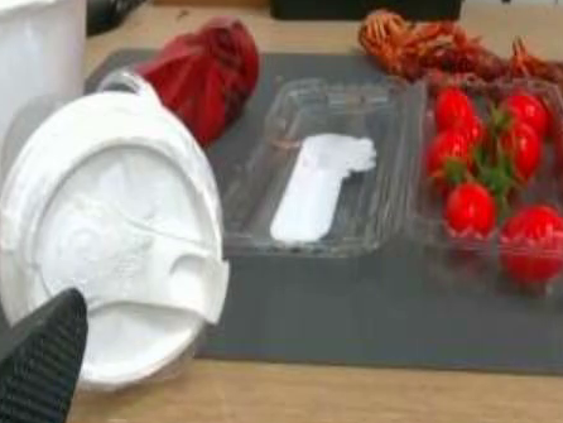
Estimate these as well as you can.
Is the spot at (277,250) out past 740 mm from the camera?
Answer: No.
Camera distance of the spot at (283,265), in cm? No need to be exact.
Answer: I'd say 32 cm.
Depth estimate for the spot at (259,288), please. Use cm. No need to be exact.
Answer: Looks like 30 cm.
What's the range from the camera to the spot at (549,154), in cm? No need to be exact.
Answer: Somewhere near 39 cm.
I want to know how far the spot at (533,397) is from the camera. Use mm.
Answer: Around 246 mm.
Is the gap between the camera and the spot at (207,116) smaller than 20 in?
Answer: Yes.
